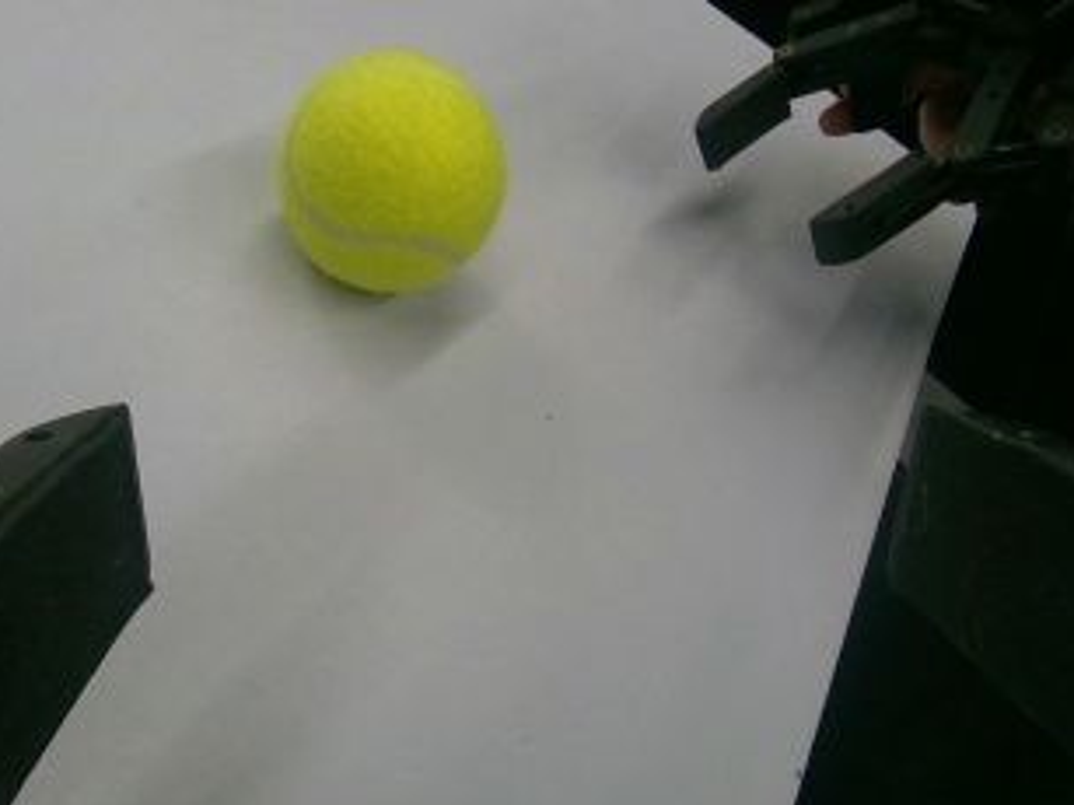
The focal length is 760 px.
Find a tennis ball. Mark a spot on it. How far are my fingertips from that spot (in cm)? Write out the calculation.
Where the fingertips would meet: at (505, 433), depth ≈ 11.2 cm
Tennis ball: at (393, 145), depth ≈ 19.2 cm
Forward = object depth − fingertip depth = 19.2 − 11.2 = 8.0 cm
Right of the fingertips ≈ -2.1 cm
Down from the fingertips ≈ -7.1 cm
Straight-line distance = √(forward² + right² + down²) = √(8.0² + (-2.1)² + (-7.1)²) = 10.9 cm
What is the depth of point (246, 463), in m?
0.195
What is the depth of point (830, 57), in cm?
28.7
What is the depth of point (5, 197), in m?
0.212
